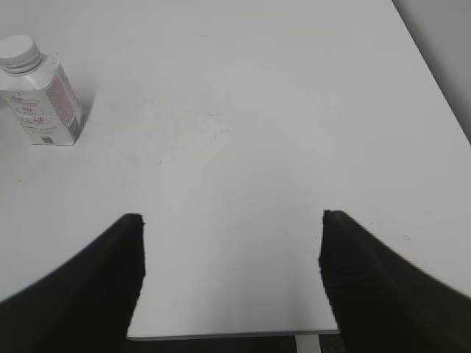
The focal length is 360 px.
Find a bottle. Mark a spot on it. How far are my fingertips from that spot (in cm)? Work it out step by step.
Where the fingertips would meet: pixel (233, 238), depth ~ 12.1 cm
Bottle: pixel (43, 95), depth ~ 38.3 cm
Forward = object depth - fingertip depth = 38.3 - 12.1 = 26.2 cm
Right of the fingertips ~ -20.2 cm
Down from the fingertips ~ -9.6 cm
Distance = sqrt(forward**2 + right**2 + down**2) = sqrt(26.2**2 + (-20.2)**2 + (-9.6)**2) = 34.4 cm
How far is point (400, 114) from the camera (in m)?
0.473
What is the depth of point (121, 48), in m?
0.558
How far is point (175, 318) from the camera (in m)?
0.324
